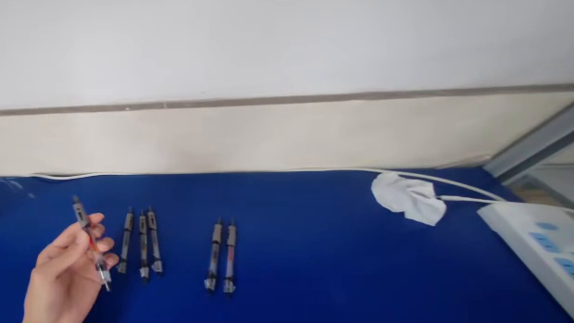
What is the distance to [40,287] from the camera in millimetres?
229

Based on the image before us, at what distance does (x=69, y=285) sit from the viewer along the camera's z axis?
27.0cm

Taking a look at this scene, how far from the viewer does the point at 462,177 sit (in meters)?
0.744

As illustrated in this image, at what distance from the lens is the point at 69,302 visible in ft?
0.834

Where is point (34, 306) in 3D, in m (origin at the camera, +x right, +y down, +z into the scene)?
(-0.229, 0.198, 0.225)

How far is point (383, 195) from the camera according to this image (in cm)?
60.7

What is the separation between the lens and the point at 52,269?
9.30 inches

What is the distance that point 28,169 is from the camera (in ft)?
1.355

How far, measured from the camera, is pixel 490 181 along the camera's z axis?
75.8cm

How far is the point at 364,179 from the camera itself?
63.5 centimetres
